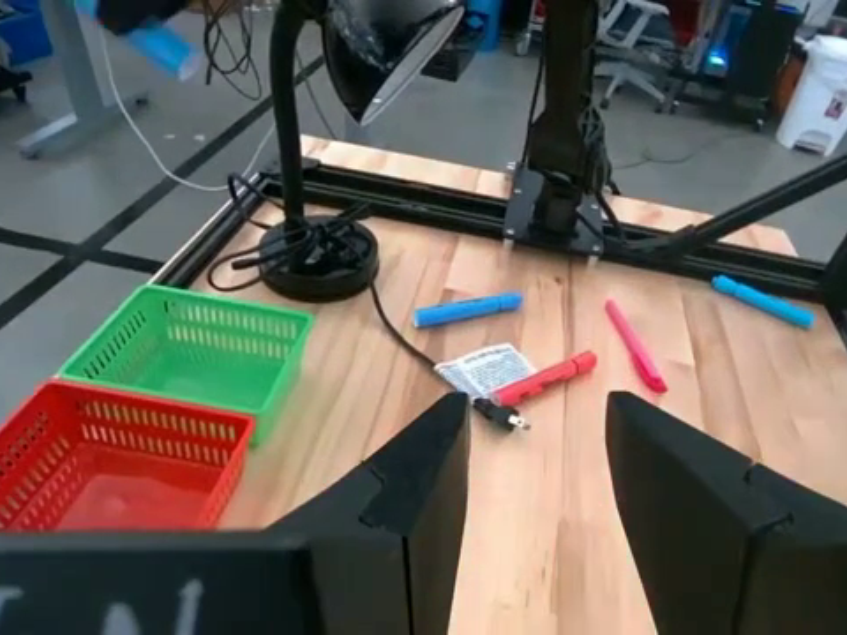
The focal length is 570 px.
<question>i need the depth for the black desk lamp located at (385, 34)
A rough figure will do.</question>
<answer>about 42 cm</answer>
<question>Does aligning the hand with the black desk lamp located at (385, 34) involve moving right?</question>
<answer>nope</answer>
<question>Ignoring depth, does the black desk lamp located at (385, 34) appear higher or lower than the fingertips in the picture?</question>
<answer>higher</answer>
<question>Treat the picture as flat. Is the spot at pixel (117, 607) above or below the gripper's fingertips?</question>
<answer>below</answer>
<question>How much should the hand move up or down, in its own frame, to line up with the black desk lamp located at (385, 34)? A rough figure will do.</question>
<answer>up 11 cm</answer>
